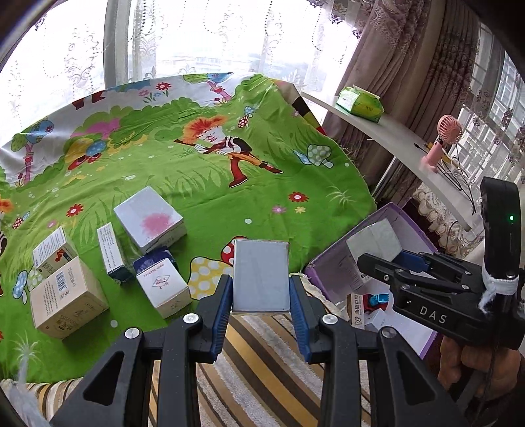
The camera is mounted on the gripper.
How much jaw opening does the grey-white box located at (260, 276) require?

3.1 cm.

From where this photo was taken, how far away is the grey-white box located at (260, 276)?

10.9 cm.

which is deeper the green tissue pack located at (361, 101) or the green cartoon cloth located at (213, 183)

The green tissue pack.

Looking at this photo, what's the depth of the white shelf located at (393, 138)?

47.9 cm.

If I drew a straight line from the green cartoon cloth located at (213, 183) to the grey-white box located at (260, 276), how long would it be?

25.7 cm.

